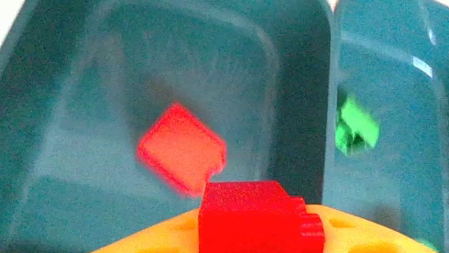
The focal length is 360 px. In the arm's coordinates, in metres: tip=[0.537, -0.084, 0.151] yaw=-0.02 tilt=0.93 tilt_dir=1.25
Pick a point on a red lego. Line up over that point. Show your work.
Red lego: pixel (261, 243)
Spot straight below the gripper: (250, 226)
Gap right in the picture: about -0.013 m (as if seen from straight overhead; perspective puts the point's pixel right of the landing spot)
Gap up in the picture: about -0.005 m
Picture right, in the arm's axes = (cos(yaw), sin(yaw)) = (cos(-0.02), sin(-0.02)) = (1.000, -0.020)
Picture up, in the arm's axes = (-sin(yaw), cos(yaw)) = (0.020, 1.000)
Move = gap right * picture right + gap up * picture up = -0.013 * (1.000, -0.020) + (-0.005) * (0.020, 1.000) = (-0.013, -0.005) m
Target = tip + move = (0.537, -0.084) + (-0.013, -0.005) = (0.524, -0.089) m
Length of the move = sqrt((-0.013)^2 + (-0.005)^2) = 0.014 m
Lined up already (within 0.02 m)? 0.014 < 0.02, so yes
